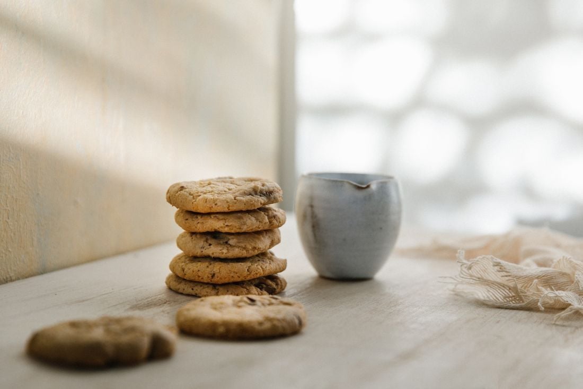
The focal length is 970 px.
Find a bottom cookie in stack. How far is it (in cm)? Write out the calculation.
Pixel: (227, 276)
Endpoints: (166, 278), (281, 277)
Apparent size = √((281 − 166)² + (278 − 277)²) = 115 px
Physical size ≈ 7.4 cm
Depth = focal length × physical size / apparent size = 970 × 7.4 / 115 = 62.4 cm
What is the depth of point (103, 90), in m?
0.725
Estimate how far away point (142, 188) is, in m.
0.782
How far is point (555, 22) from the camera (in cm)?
86.5
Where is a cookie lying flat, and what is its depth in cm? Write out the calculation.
Pixel: (103, 342)
Endpoints: (26, 346), (175, 338)
Apparent size = √((175 − 26)² + (346 − 338)²) = 149 px
Physical size ≈ 7.7 cm
Depth = focal length × physical size / apparent size = 970 × 7.7 / 149 = 50.1 cm
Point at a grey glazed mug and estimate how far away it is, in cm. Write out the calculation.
Pixel: (347, 222)
Endpoints: (340, 173), (355, 278)
Apparent size = √((355 − 340)² + (278 − 173)²) = 106 px
Physical size ≈ 7.3 cm
Depth = focal length × physical size / apparent size = 970 × 7.3 / 106 = 66.8 cm
